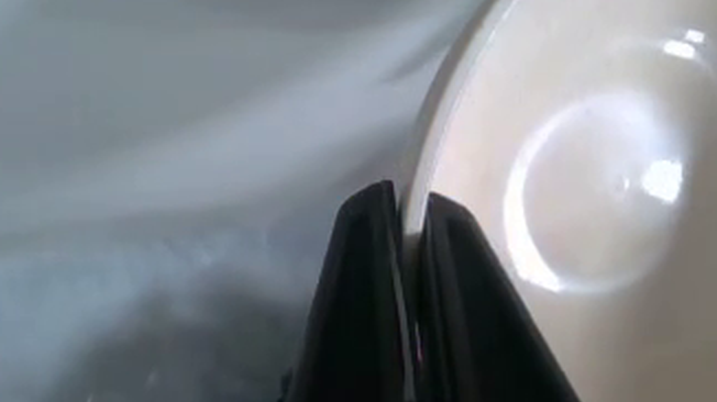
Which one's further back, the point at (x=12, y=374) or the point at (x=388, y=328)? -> The point at (x=12, y=374)
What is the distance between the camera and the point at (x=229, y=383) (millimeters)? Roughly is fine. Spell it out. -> Seven hundred eighty-two millimetres
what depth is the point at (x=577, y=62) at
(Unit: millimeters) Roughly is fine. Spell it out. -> One hundred forty-six millimetres
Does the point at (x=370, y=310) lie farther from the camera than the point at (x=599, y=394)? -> No
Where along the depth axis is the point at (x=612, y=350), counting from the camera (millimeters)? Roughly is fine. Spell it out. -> One hundred sixty-six millimetres
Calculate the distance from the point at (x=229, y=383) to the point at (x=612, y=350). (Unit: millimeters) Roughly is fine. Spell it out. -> Six hundred seventy millimetres
